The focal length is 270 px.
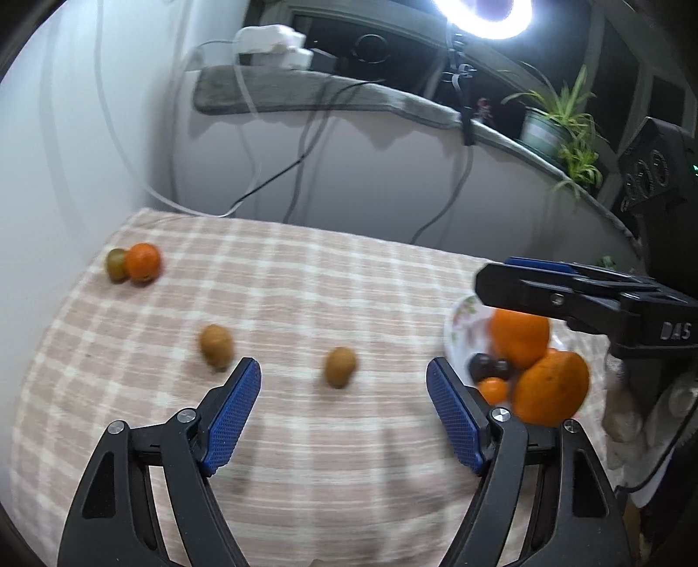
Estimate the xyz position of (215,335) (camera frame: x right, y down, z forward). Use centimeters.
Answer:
(-8.7, 3.1, 16.6)

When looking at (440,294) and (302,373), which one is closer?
(302,373)

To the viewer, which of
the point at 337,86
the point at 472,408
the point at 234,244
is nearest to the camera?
the point at 472,408

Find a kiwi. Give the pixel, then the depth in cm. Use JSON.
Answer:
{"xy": [339, 367], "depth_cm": 17.9}

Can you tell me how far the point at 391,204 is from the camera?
18.55 inches

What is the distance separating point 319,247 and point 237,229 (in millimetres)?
101

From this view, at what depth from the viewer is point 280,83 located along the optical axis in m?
0.302

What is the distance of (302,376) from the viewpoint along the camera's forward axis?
0.186 meters

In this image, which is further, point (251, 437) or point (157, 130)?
point (157, 130)

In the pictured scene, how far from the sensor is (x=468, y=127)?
0.343 meters

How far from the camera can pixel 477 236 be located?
52.8 centimetres

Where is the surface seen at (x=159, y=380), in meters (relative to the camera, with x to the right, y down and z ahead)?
(-0.130, 0.064, 0.150)

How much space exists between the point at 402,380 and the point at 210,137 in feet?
1.458

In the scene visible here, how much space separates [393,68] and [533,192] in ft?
1.279

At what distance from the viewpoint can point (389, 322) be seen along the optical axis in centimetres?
24.4

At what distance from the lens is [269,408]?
16.3 cm

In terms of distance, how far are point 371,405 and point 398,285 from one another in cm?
14.2

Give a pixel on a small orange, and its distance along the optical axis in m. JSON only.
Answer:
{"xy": [143, 262], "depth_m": 0.191}

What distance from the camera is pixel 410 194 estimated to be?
45.7 centimetres

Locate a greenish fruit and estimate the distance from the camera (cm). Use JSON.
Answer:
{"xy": [116, 264], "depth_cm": 18.6}
